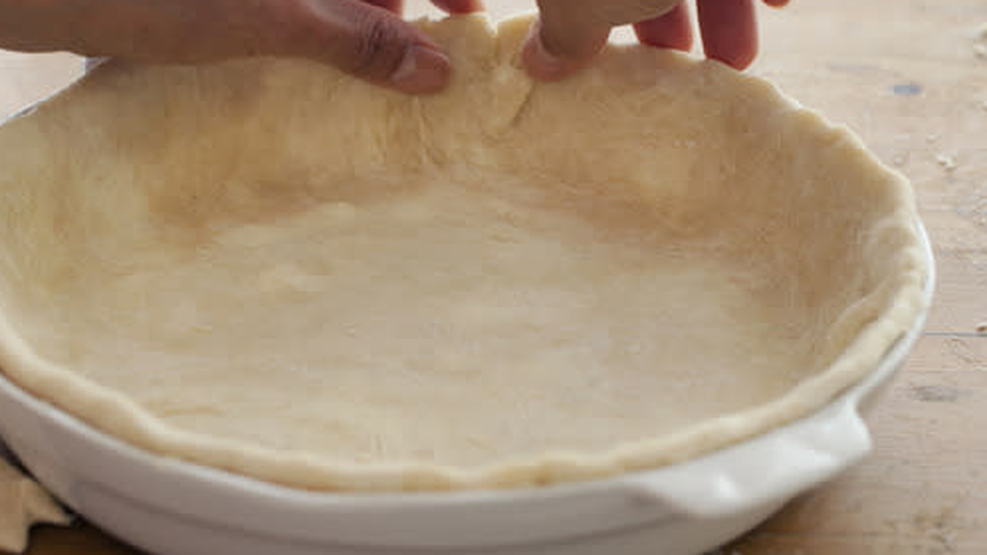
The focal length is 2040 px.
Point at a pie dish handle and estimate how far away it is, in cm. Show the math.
Location: (764, 466)
Endpoints: (649, 500), (869, 431)
Apparent size = √((869 − 649)² + (500 − 431)²) = 231 px
Real size ≈ 5.5 cm
Distance = focal length × real size ÷ apparent size = 2040 × 5.5 ÷ 231 = 48.6 cm
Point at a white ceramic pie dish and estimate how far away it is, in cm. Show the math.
Location: (417, 526)
Endpoints: (4, 439), (853, 462)
Apparent size = √((853 − 4)² + (462 − 439)²) = 849 px
Real size ≈ 20.5 cm
Distance = focal length × real size ÷ apparent size = 2040 × 20.5 ÷ 849 = 49.3 cm
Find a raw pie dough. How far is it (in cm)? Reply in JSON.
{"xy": [429, 264], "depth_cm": 63.4}
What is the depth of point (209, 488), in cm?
48.5
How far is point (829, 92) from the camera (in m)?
0.77
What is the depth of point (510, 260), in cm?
63.6
